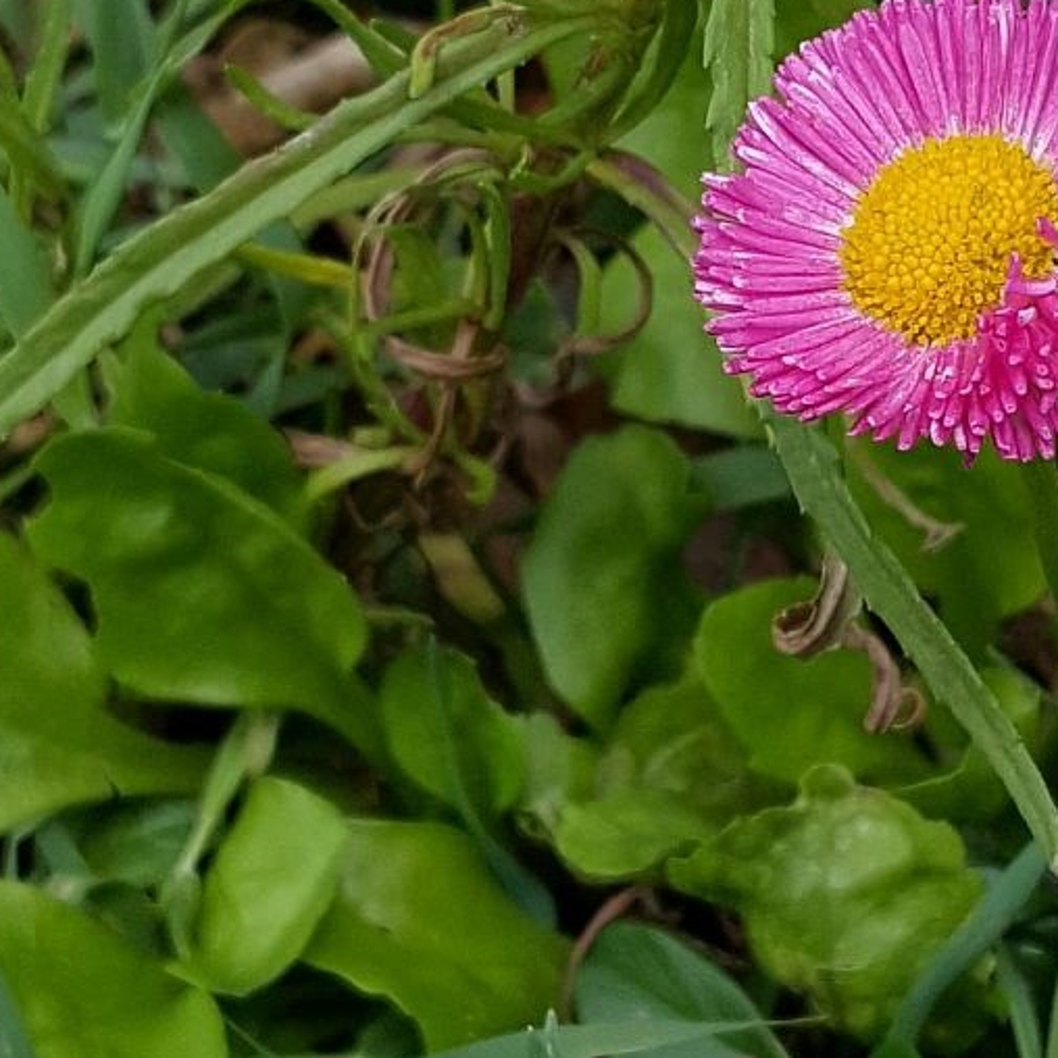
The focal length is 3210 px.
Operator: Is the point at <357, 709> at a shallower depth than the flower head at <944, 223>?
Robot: No.
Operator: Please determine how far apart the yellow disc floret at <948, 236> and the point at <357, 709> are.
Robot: 5.8 centimetres.
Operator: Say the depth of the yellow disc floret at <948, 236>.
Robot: 16.9 centimetres.
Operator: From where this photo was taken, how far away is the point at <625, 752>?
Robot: 20.7 centimetres.
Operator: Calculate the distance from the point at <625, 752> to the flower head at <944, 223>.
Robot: 5.2 centimetres.
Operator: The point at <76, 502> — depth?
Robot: 19.5 centimetres.
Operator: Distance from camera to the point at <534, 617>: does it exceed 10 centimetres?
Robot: Yes.
